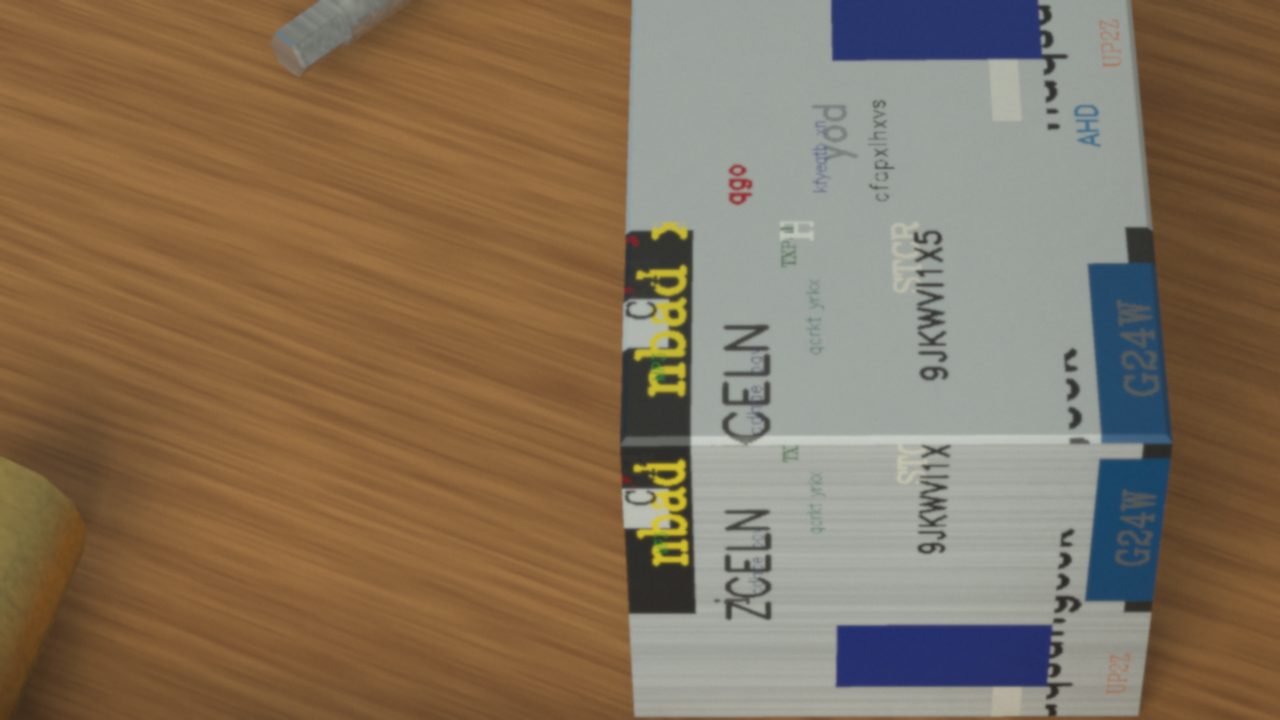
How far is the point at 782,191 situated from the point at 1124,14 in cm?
5.7

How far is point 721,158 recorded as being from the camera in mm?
494

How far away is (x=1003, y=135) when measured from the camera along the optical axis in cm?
49.5

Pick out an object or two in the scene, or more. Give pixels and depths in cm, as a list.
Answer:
- box (889, 360): 47.1 cm

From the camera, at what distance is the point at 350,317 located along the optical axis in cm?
55.9

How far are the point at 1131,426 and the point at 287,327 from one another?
149mm

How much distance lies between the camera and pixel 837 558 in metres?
0.481

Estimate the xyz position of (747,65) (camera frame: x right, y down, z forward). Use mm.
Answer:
(15, -40, 505)

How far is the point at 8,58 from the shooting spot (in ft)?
1.956

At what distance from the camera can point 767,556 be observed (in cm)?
48.1

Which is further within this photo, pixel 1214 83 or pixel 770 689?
pixel 1214 83

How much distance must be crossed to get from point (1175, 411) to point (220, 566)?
0.459ft

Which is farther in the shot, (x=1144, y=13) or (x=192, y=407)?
(x=1144, y=13)

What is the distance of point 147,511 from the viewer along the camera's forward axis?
53.6 cm

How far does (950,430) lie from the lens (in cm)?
46.3

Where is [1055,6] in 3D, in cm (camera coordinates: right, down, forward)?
(5.7, -4.8, 51.0)

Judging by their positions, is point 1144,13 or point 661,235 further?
point 1144,13

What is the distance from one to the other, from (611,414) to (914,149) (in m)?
0.074
